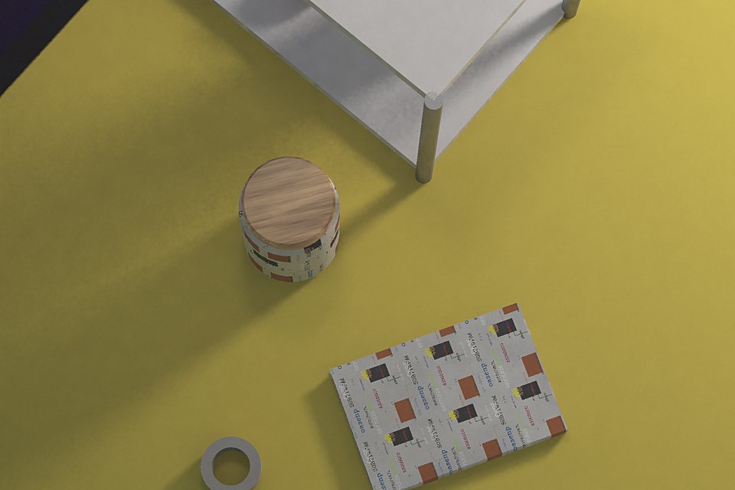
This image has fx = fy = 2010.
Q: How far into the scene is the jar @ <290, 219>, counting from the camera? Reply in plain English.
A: That's 1.63 m.
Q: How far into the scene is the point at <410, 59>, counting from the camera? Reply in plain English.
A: That's 1.56 m.
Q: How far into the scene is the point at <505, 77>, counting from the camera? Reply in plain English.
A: That's 1.77 m.
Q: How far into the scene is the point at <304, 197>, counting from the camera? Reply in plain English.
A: That's 1.63 m.
